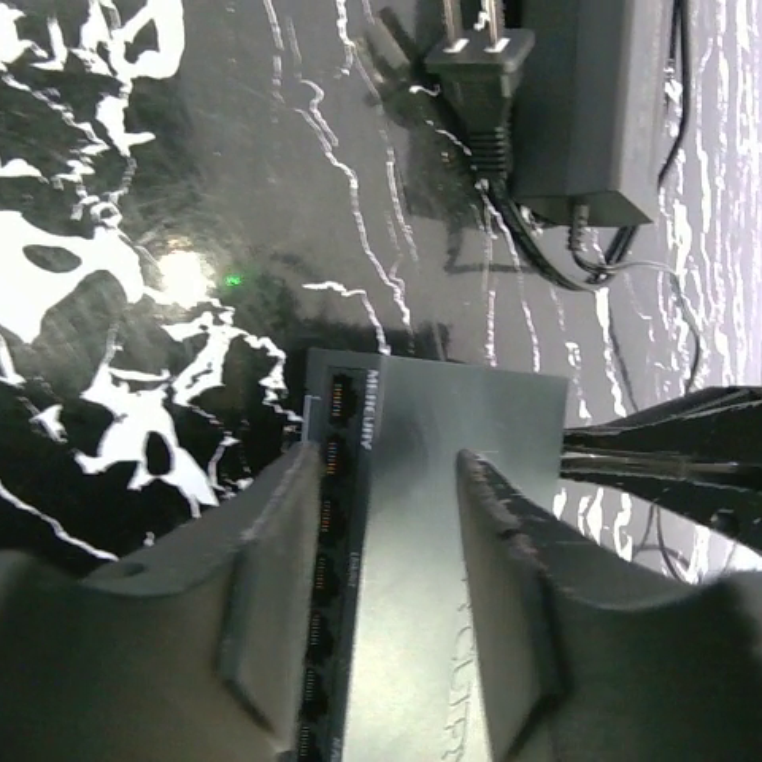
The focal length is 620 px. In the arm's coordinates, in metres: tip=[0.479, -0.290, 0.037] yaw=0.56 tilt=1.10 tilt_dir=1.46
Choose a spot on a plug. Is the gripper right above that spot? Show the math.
Plug: at (477, 64)
Going straight down, the gripper lands at: (391, 467)
Offset right in the image ≈ 0.041 m
Offset up in the image ≈ 0.108 m
Image right, in the arm's axes = (cos(yaw), sin(yaw)) = (cos(0.56), sin(0.56)) = (0.847, 0.531)
Image up, in the arm's axes = (-sin(yaw), cos(yaw)) = (-0.531, 0.847)
Move = offset right * image right + offset up * image up = 0.041 * (0.847, 0.531) + 0.108 * (-0.531, 0.847) = (-0.023, 0.113) m
New position = tip + move = (0.479, -0.290) + (-0.023, 0.113) = (0.456, -0.177) m
Distance to move = sqrt((-0.023)^2 + 0.113^2) = 0.115 m
Lined up (within 0.02 m)? 0.115 >= 0.02, so no
